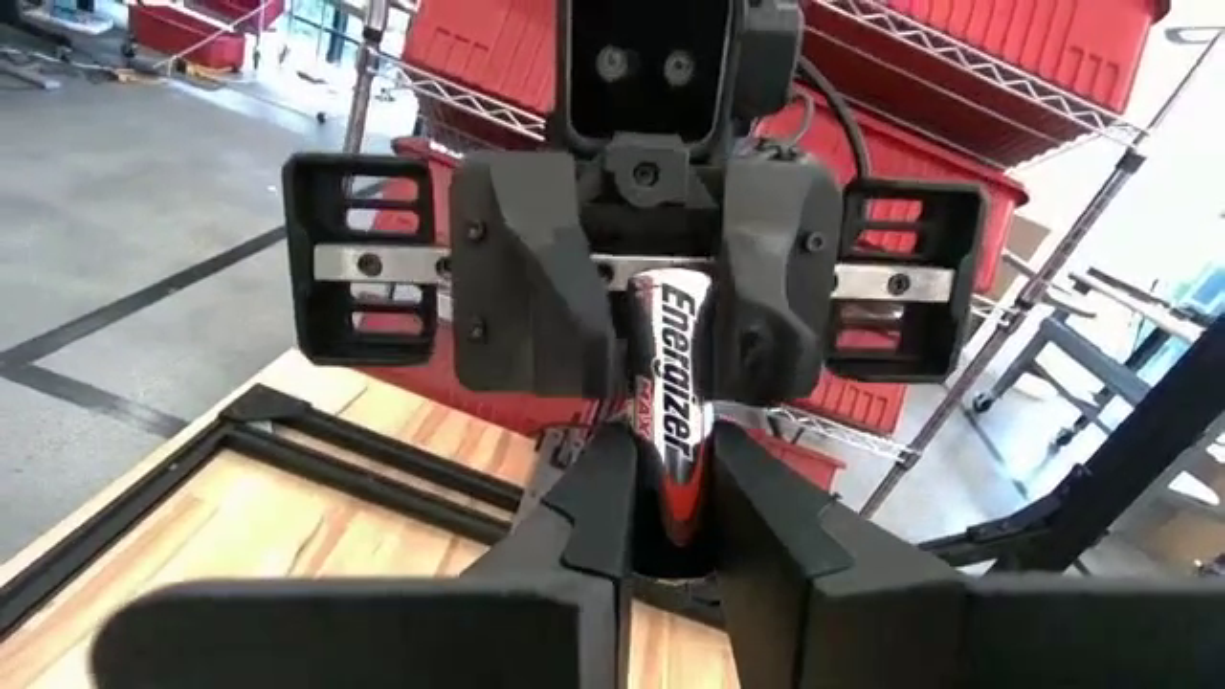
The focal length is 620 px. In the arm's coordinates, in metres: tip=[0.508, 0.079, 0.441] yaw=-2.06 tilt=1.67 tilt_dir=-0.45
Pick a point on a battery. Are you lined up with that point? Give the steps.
Battery: at (670, 391)
Where the gripper would land if lowered straight down: (675, 456)
Error right in the image ≈ -0.006 m
Error up in the image ≈ -0.008 m (as if seen from straight overhead; perspective puts the point's pixel above the landing spot)
Image right, in the arm's axes = (cos(yaw), sin(yaw)) = (cos(-2.06), sin(-2.06)) = (-0.470, -0.883)
Image up, in the arm's axes = (-sin(yaw), cos(yaw)) = (0.883, -0.470)
Move = error right × image right + error up × image up = -0.006 × (-0.470, -0.883) + (-0.008) × (0.883, -0.470) = (-0.004, 0.009) m
Goal = tip + move = (0.508, 0.079) + (-0.004, 0.009) = (0.504, 0.088) m
Length of the move = √((-0.004)² + 0.009²) = 0.010 m
Lined up (within 0.02 m)? 0.010 < 0.02, so yes
